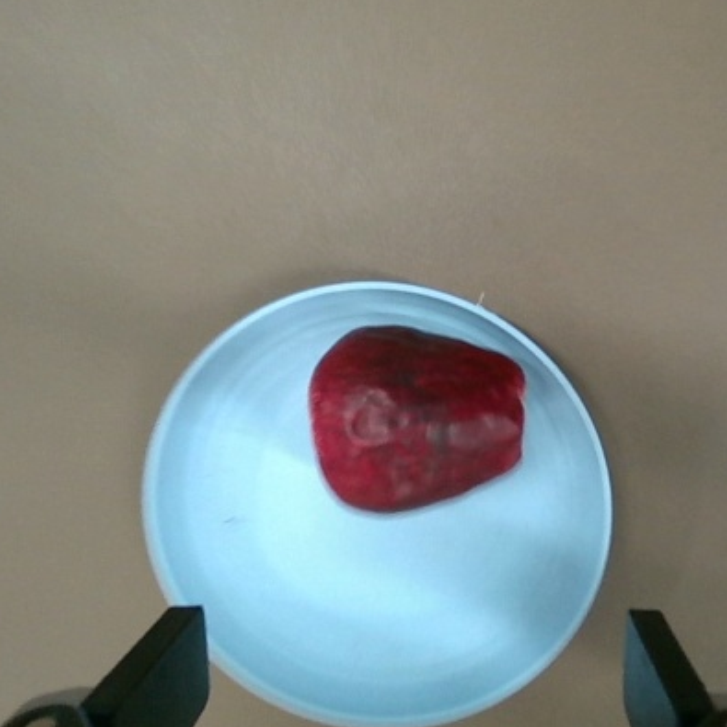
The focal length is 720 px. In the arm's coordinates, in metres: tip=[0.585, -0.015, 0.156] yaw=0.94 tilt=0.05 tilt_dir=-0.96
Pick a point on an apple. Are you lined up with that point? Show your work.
Apple: pixel (416, 418)
Spot straight below the gripper: (437, 509)
Gap right in the image ≈ -0.006 m
Gap up in the image ≈ 0.038 m
Image right, in the arm's axes = (cos(yaw), sin(yaw)) = (cos(0.94), sin(0.94)) = (0.590, 0.808)
Image up, in the arm's axes = (-sin(yaw), cos(yaw)) = (-0.808, 0.590)
Move = gap right · image right + gap up · image up = -0.006 · (0.590, 0.808) + 0.038 · (-0.808, 0.590) = (-0.034, 0.018) m
Target = tip + move = (0.585, -0.015) + (-0.034, 0.018) = (0.551, 0.003) m
Length of the move = √((-0.034)² + 0.018²) = 0.038 m
Lined up (within 0.02 m)? 0.038 ≥ 0.02, so no
